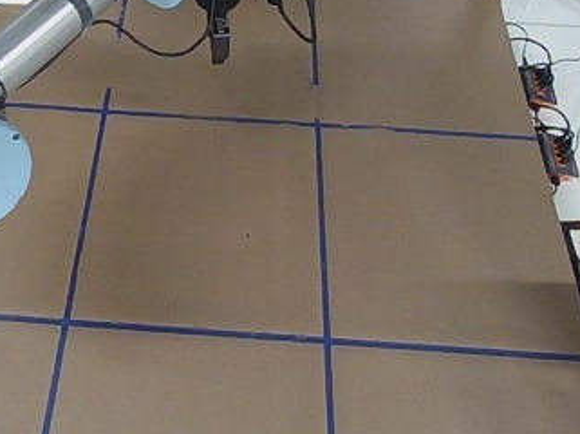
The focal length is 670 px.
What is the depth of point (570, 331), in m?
1.014
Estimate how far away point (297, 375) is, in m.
0.978
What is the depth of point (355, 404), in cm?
95.5
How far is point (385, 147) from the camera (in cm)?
121.2
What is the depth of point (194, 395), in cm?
96.2
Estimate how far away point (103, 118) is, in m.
1.245
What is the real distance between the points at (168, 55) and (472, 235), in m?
0.648
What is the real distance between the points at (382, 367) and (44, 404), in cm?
49.4
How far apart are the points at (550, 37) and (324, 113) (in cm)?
63.6
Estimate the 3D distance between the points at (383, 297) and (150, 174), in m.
0.436
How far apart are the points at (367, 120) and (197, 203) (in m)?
0.362
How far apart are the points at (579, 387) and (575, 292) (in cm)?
15.5
